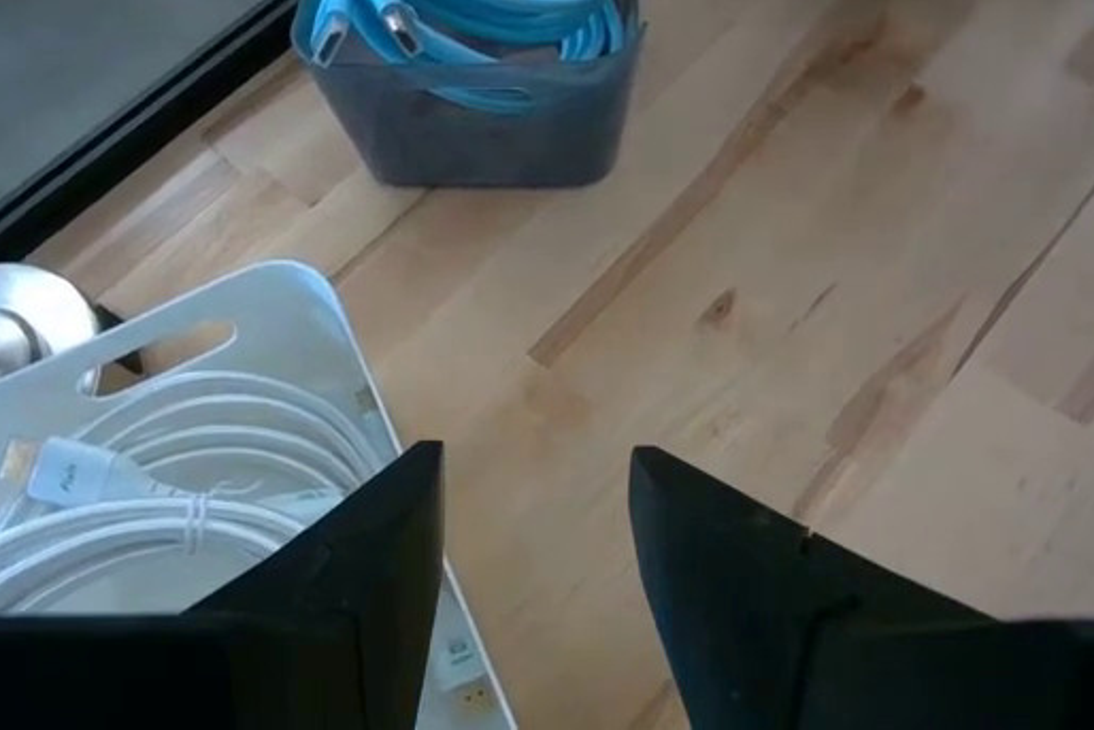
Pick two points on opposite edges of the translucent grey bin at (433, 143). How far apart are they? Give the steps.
Physical span ≈ 12.7 cm
Edge pixels: (313, 75), (633, 75)
Span in the image = 633 − 313 = 320 px
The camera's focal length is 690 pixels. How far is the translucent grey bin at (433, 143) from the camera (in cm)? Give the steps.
Distance = focal length × physical span / span in the image = 690 × 12.7 / 320 = 27.4 cm
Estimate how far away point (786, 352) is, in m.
0.276
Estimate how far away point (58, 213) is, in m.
0.349
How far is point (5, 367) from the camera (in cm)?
26.7
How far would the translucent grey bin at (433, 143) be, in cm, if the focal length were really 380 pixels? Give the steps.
Distance = focal length × physical span / span in the image = 380 × 12.7 / 320 = 15.1 cm
